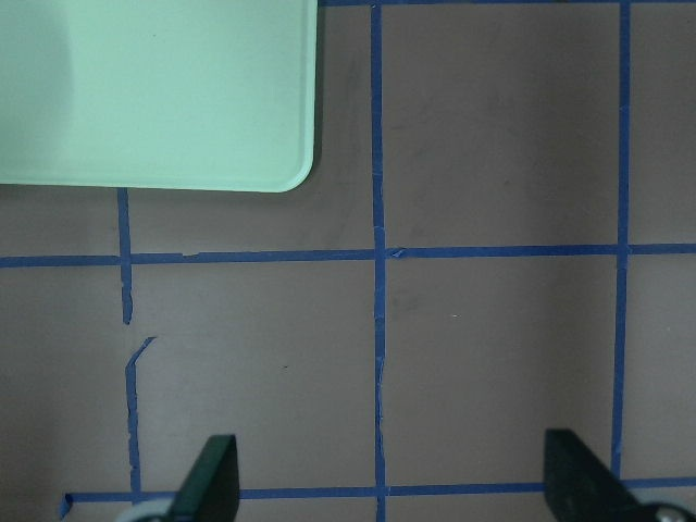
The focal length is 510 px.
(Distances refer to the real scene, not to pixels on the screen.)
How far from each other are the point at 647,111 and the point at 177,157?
0.45 meters

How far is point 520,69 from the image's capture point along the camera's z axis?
0.48 meters

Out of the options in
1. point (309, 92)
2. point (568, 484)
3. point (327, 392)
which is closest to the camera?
point (568, 484)

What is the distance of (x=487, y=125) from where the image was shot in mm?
481

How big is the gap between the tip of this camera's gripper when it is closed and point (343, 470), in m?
0.38

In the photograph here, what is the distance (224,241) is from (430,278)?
0.20 metres

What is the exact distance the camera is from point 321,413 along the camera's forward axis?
1.655 feet

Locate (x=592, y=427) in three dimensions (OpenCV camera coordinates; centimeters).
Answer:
(24.7, 16.8, 51.2)

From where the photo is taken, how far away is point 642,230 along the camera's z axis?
493mm

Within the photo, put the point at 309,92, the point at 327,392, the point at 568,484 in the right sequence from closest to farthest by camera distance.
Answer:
the point at 568,484
the point at 309,92
the point at 327,392

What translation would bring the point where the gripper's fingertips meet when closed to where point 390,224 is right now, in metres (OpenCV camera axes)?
(0.028, -0.095, 0.328)

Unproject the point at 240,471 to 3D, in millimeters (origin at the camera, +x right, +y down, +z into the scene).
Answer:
(-109, 210, 508)

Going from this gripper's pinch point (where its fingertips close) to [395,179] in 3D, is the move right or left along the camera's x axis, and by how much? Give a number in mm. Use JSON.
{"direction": "right", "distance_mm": 32}

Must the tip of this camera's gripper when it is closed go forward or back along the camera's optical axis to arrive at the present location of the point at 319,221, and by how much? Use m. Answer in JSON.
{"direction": "forward", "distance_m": 0.326}

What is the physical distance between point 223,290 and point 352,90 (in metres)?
0.23

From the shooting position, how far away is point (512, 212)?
1.606 feet

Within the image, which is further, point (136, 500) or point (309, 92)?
point (136, 500)

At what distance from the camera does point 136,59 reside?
18.29 inches

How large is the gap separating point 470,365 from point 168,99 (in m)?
0.39

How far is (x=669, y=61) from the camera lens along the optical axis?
478 mm

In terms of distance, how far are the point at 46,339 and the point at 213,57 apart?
1.037 ft

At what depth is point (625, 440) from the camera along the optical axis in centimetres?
51.4

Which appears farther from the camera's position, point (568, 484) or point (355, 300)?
point (355, 300)

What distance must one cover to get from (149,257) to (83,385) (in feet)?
0.47

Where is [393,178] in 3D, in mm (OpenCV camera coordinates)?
(42, -80, 484)

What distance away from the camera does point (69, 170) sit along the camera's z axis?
1.552ft
